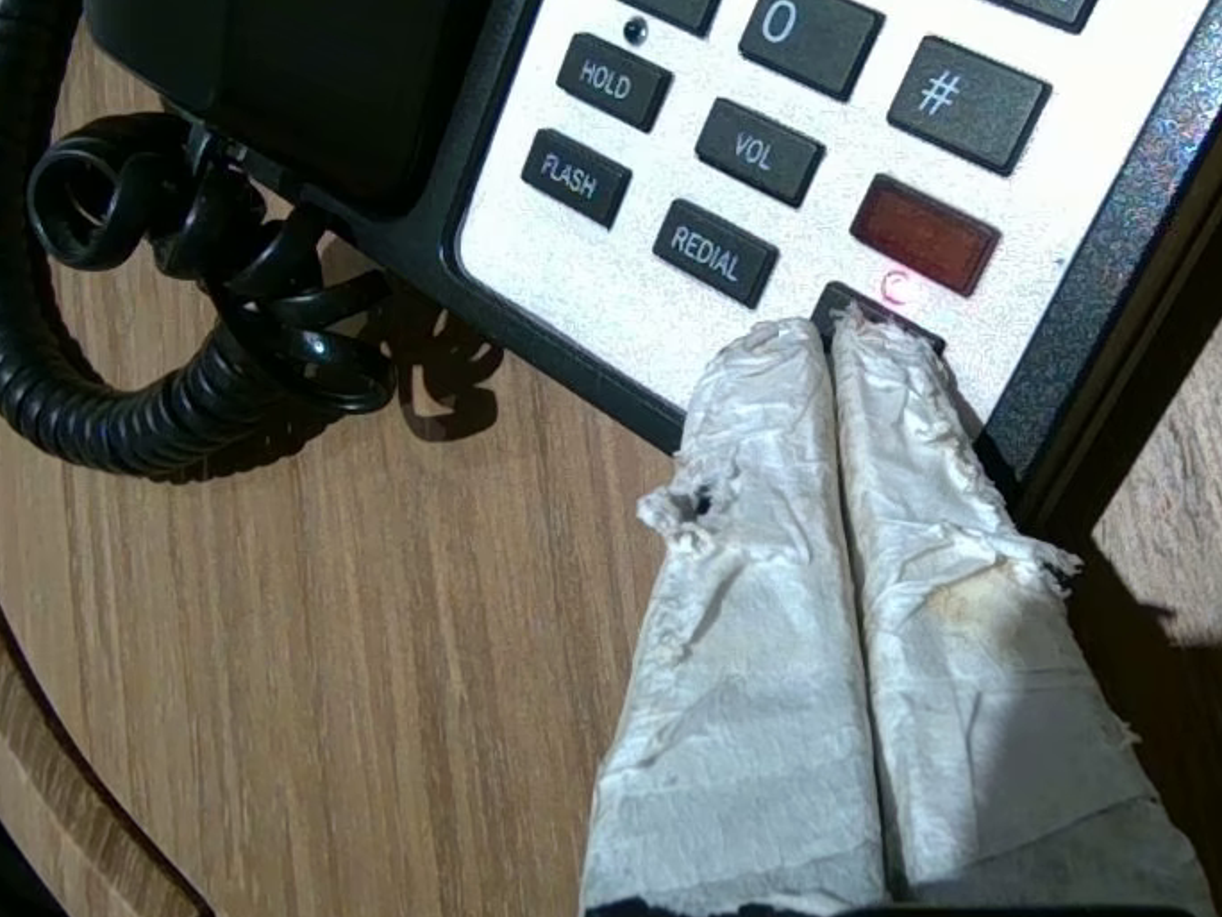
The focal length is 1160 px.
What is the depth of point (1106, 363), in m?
0.12
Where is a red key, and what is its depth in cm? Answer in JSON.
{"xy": [922, 231], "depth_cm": 11.8}
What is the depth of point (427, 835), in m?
0.18
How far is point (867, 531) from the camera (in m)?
0.09
